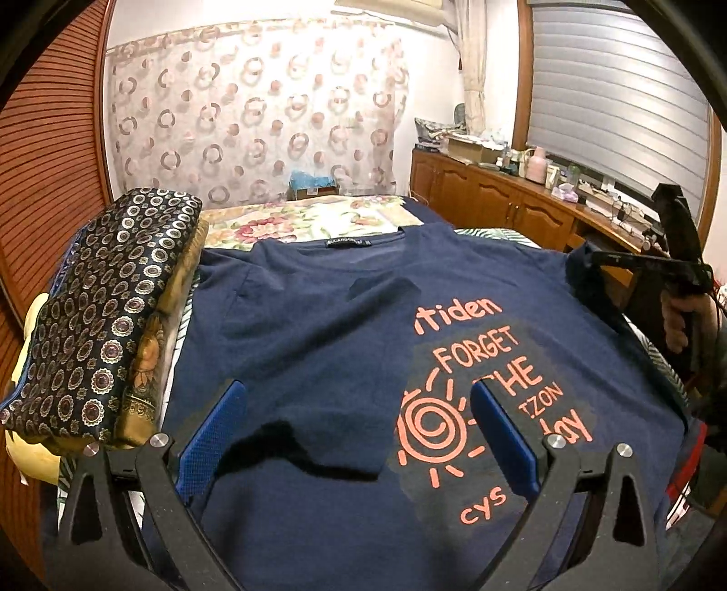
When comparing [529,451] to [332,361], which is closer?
[529,451]

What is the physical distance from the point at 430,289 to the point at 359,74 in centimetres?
206.4

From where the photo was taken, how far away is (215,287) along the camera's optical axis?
25.1 centimetres

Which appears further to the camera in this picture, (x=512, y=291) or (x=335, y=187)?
(x=335, y=187)

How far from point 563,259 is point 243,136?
76.73 inches

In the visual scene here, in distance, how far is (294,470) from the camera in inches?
5.36

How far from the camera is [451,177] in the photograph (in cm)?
173.6

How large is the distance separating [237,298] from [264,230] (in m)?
0.930

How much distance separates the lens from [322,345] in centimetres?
20.9

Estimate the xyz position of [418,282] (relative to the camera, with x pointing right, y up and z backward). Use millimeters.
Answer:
(67, 26, -295)

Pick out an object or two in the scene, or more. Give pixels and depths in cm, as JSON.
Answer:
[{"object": "navy T-shirt", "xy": [318, 328], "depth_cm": 21.9}]

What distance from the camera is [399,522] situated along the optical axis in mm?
114

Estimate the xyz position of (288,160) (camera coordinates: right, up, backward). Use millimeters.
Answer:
(-476, 1040, -1771)

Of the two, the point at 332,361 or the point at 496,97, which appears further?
the point at 496,97

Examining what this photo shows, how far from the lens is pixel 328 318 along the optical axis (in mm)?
227

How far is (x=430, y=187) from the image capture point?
1.975m

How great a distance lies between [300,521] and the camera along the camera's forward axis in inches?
4.42

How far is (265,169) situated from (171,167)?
68.9 cm
